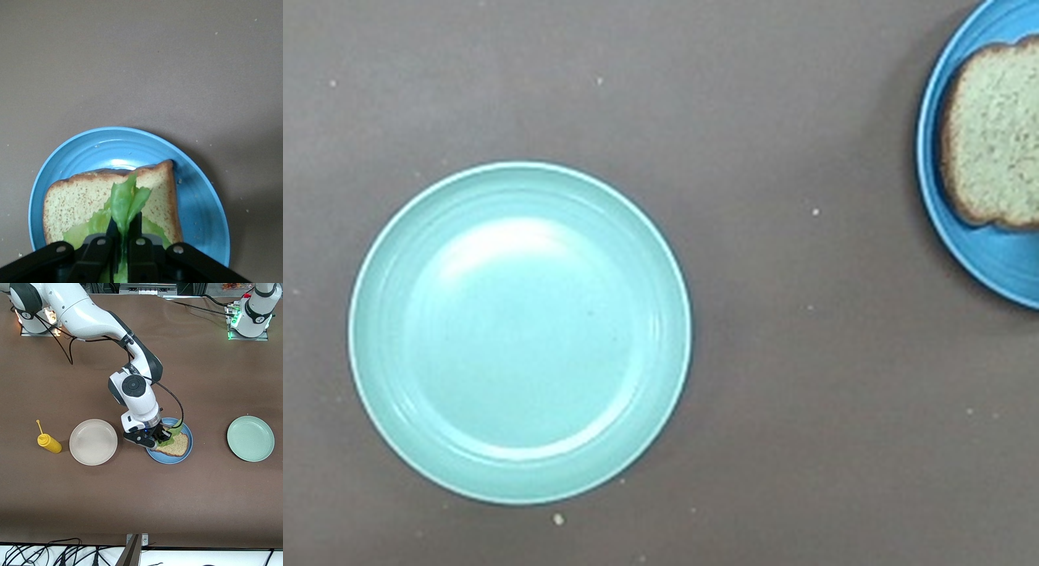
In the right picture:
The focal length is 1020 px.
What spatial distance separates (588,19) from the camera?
612 mm

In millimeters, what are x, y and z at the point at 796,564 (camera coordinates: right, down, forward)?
(84, 176, 638)

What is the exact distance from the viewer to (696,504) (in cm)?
62.8

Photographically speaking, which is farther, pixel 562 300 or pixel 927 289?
pixel 927 289

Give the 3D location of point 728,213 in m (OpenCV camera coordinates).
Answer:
(0.037, -0.040, 0.627)

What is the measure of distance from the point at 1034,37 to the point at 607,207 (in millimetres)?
259

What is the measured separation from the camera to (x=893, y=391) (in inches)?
25.36

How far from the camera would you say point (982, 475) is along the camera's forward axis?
654mm

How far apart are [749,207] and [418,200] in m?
0.195

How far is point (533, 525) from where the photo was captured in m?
0.613

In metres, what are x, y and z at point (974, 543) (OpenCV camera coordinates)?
(0.193, 0.163, 0.654)

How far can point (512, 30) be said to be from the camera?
60.6 centimetres

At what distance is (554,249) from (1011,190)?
261 mm

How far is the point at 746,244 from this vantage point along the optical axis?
0.629 metres

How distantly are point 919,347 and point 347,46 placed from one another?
38.4 cm

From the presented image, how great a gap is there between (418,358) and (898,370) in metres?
0.290

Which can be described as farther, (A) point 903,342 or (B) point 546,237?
(A) point 903,342

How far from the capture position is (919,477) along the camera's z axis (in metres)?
0.648

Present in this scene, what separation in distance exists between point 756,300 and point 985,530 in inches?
8.05

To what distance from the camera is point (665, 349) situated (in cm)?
60.5
